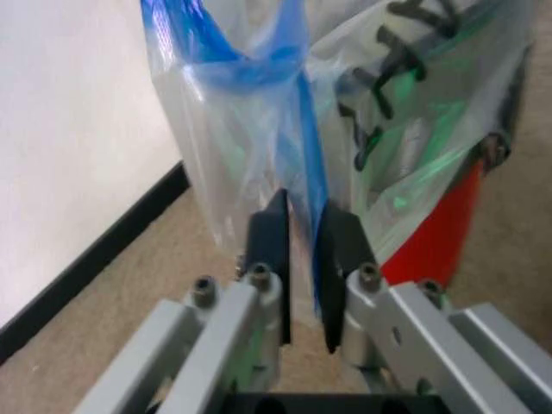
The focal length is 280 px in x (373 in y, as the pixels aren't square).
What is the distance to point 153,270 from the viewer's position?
20.63 inches

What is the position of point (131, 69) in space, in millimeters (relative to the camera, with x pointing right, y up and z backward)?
(-248, 178, -475)

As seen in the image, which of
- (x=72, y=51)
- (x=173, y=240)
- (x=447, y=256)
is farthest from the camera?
(x=173, y=240)

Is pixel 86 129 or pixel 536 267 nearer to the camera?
pixel 536 267

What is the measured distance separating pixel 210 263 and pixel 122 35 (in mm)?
315

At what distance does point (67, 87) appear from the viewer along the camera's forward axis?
43.8 centimetres

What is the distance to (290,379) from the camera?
1.113 feet

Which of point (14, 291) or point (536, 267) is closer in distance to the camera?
point (536, 267)

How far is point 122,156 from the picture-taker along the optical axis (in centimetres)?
52.1

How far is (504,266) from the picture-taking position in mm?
313

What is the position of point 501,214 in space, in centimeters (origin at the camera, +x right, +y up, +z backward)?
(27.8, -0.6, -34.3)

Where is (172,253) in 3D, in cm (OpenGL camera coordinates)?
(-19.8, -6.4, -53.0)

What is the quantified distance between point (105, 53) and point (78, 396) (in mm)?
415

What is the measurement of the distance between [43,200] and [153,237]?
0.19 metres

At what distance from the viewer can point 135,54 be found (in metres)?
0.47

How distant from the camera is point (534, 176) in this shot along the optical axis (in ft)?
1.15

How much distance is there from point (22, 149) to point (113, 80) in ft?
0.53

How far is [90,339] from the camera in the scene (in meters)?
0.50

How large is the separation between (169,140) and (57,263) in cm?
28.0

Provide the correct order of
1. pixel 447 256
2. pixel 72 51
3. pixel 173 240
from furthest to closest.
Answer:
pixel 173 240 → pixel 72 51 → pixel 447 256

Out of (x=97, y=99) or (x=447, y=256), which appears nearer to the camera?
(x=447, y=256)

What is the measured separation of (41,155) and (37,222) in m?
0.10

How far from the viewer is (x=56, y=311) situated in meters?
0.56
